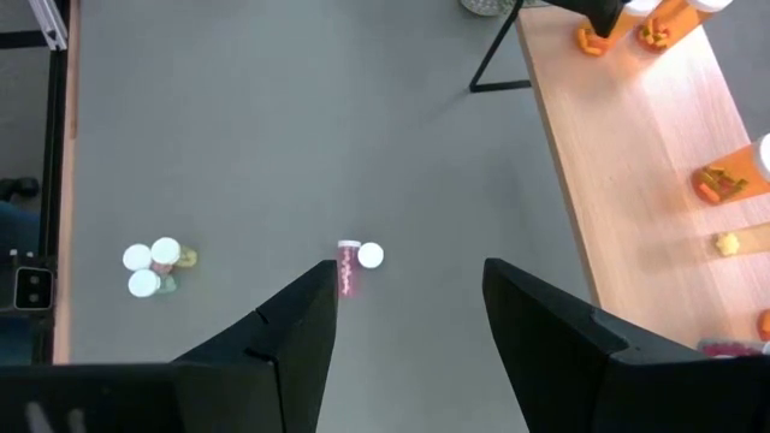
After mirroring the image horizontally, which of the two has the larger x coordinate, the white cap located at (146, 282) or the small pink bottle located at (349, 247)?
The white cap
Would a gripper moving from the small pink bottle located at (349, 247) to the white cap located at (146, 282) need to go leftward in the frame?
Yes
